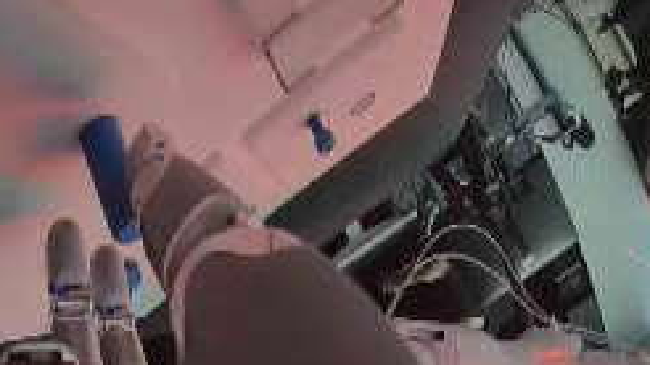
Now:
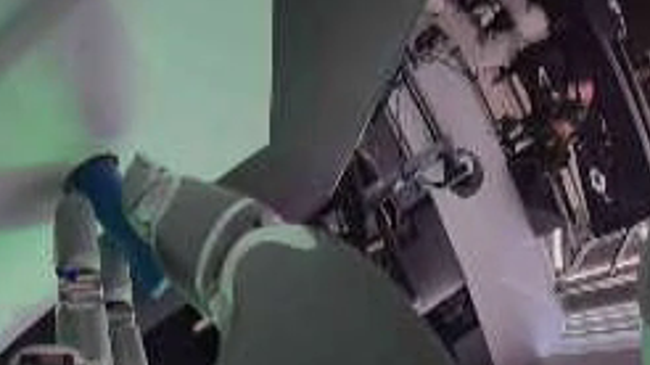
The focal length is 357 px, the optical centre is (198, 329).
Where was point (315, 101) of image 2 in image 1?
[456, 67]
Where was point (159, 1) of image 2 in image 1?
[411, 25]
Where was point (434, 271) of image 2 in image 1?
[547, 228]
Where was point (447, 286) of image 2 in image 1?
[560, 244]
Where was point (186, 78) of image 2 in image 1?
[407, 57]
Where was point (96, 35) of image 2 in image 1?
[390, 38]
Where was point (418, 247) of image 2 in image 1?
[530, 203]
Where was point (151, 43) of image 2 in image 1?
[403, 42]
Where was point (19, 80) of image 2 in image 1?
[366, 54]
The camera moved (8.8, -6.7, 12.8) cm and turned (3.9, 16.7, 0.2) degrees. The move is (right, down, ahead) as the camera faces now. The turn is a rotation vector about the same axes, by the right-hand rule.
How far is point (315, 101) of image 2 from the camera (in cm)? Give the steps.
In image 1: (456, 67)
Lens distortion: too large to triangulate
Estimated depth ≈ 20.5 cm
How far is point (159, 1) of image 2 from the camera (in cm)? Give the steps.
In image 1: (411, 25)
Lens distortion: too large to triangulate
Estimated depth ≈ 8.4 cm
